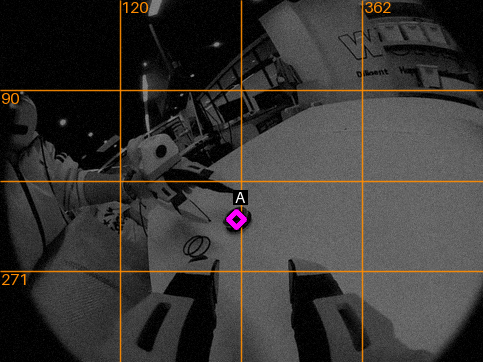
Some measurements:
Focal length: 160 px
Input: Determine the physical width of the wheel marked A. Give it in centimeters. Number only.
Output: 4.2
